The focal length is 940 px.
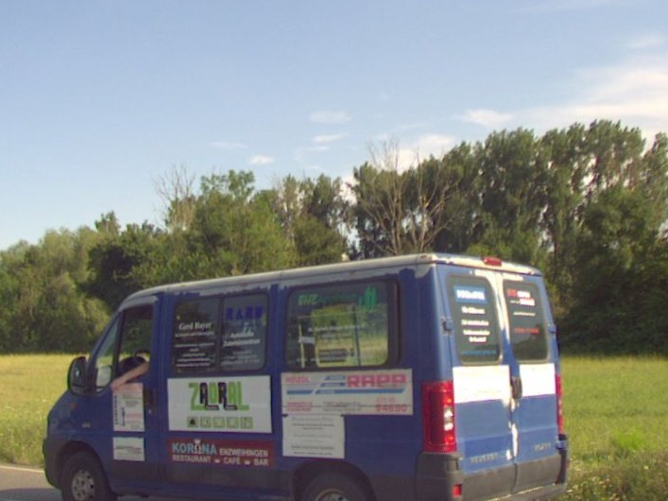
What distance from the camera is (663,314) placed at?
6.09 m

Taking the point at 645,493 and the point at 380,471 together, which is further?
the point at 380,471

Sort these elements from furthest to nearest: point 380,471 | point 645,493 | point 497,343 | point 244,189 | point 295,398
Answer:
point 244,189
point 295,398
point 380,471
point 497,343
point 645,493

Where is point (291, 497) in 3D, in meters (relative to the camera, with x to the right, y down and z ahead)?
(-0.31, 1.73, 6.68)

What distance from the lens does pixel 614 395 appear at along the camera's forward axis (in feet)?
18.1

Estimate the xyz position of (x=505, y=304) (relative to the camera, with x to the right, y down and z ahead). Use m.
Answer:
(1.04, 0.34, 5.96)

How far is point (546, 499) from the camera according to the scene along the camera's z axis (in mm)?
5625

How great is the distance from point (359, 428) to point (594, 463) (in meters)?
1.63

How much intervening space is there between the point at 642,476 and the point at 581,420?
44 centimetres

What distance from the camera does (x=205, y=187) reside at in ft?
227

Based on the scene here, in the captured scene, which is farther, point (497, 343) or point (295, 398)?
point (295, 398)

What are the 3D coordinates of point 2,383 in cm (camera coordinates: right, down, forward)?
(-1070, 413, 2925)

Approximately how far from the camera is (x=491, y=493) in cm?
580

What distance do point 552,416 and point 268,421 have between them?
2158 mm

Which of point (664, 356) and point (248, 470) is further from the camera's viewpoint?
point (248, 470)

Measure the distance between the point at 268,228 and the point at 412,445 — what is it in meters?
66.0

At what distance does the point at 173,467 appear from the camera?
7.48 meters

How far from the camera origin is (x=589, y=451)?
5502 millimetres

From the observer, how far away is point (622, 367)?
5484mm

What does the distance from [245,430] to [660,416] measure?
114 inches

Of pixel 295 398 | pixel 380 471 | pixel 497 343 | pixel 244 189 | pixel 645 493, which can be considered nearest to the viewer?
pixel 645 493

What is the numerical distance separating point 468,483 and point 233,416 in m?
1.89

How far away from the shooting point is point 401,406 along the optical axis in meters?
6.23
